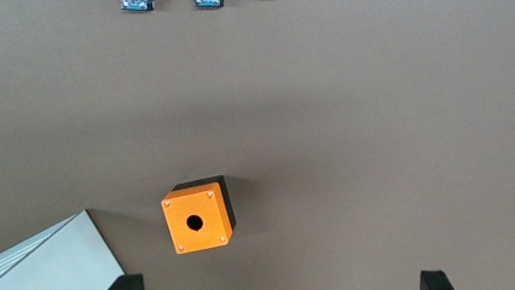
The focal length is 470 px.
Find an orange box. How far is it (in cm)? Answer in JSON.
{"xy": [196, 208], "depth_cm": 60.5}
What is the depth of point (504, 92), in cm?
63.1
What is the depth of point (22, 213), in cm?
68.0
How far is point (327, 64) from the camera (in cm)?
63.0
